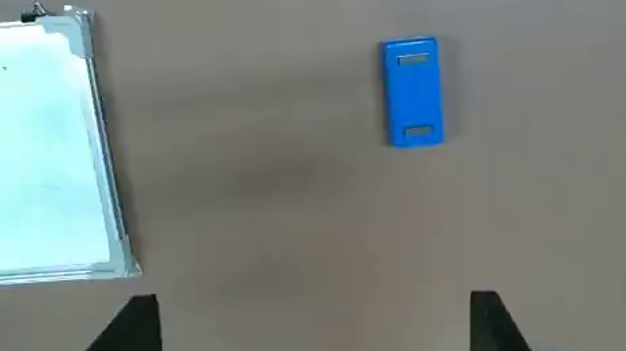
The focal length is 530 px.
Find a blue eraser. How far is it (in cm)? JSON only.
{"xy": [411, 68], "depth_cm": 51.4}
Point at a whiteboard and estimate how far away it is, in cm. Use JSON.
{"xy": [15, 204], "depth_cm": 59.0}
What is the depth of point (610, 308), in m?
0.589
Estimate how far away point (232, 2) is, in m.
0.539
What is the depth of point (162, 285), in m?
0.607
